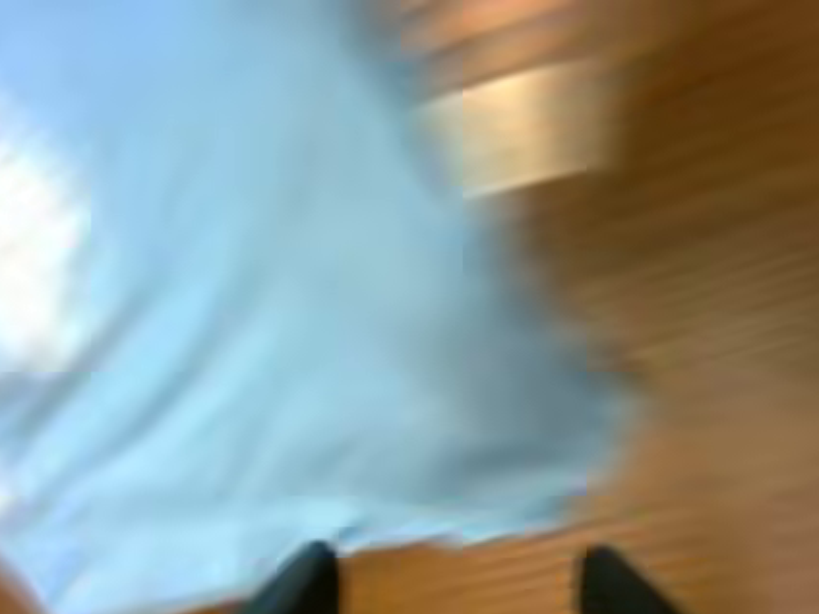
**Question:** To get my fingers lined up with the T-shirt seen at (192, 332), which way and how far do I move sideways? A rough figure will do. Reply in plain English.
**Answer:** Maybe 0.09m to the left.

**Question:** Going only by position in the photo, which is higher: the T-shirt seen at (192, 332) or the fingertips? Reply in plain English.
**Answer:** In the photo, the T-shirt seen at (192, 332) appears higher than the fingertips.

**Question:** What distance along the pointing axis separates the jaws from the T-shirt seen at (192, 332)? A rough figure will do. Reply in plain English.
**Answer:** 0.12m in the pointing direction.

